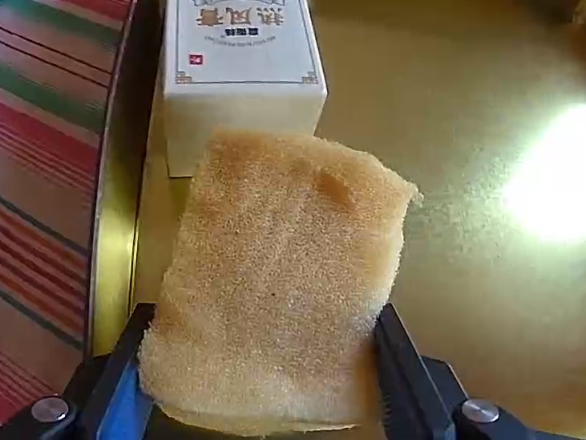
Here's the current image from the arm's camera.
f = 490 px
Should a planner that only sees the left half of the picture be able to grasp the gold tin tray at (583, 269)? no
Which way, left or right, should you tell someone standing behind the camera and facing the same way to turn so the gold tin tray at (583, 269) is straight ahead? right
